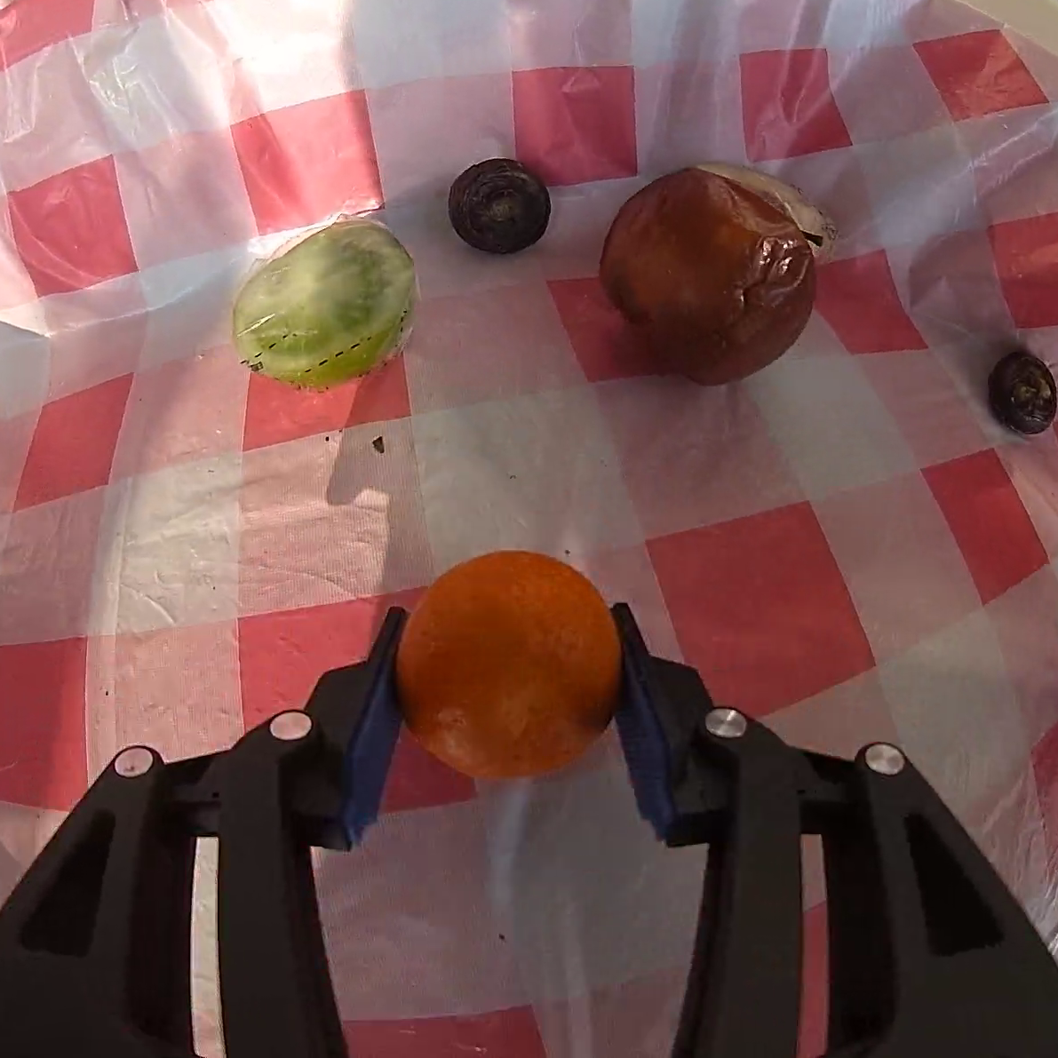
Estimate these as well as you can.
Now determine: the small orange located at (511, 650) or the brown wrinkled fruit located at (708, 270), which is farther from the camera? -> the brown wrinkled fruit
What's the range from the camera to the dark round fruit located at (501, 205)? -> 19.0 cm
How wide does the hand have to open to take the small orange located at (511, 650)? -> 4.0 cm
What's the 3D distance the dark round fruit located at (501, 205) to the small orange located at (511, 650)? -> 16.9 cm
